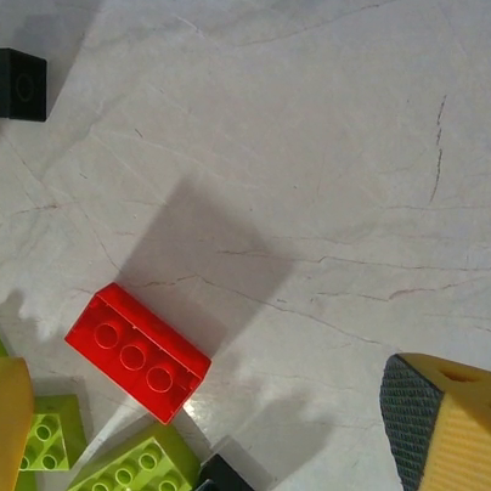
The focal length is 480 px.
| fingertips → the black cube brick at (9, 78) | 0.175 m |
| the red lego sideways distance from gripper | 0.038 m to the left |
| forward reach from the jaw tips to the red lego | 0.106 m |
